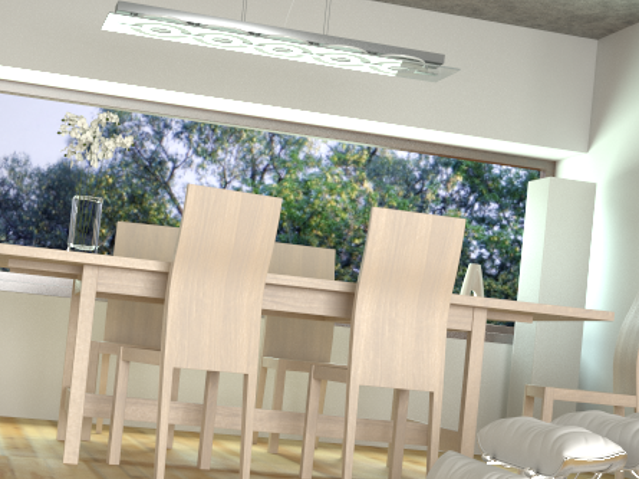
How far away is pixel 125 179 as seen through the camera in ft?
23.4

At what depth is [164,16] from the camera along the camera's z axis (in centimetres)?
514

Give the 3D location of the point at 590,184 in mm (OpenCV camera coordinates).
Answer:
(1473, -293, 6969)

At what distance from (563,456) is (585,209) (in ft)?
15.6

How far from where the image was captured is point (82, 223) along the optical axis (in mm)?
5011

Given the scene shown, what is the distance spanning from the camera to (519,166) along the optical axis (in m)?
7.78

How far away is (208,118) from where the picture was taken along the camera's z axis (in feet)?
23.8

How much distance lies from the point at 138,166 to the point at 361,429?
253cm

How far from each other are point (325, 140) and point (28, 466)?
359 centimetres

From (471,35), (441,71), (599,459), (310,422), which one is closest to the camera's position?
(599,459)

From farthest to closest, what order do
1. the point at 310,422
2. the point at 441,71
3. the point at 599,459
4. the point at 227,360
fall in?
the point at 441,71 → the point at 310,422 → the point at 227,360 → the point at 599,459

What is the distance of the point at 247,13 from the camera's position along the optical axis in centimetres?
693

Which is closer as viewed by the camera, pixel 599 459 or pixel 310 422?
pixel 599 459

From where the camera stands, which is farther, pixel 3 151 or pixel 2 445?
pixel 3 151

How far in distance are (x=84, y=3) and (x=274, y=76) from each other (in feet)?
3.55

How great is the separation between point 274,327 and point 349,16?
1.88 m

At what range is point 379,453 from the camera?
6.49 m

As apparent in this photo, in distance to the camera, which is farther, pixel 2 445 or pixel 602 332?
pixel 602 332

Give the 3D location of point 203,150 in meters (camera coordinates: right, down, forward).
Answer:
(-0.66, -0.50, 7.26)

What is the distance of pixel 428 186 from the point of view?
25.0ft

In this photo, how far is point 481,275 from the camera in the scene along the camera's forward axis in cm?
734

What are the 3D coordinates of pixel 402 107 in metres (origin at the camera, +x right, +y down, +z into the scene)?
(0.46, -0.73, 7.15)

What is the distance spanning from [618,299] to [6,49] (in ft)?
11.4
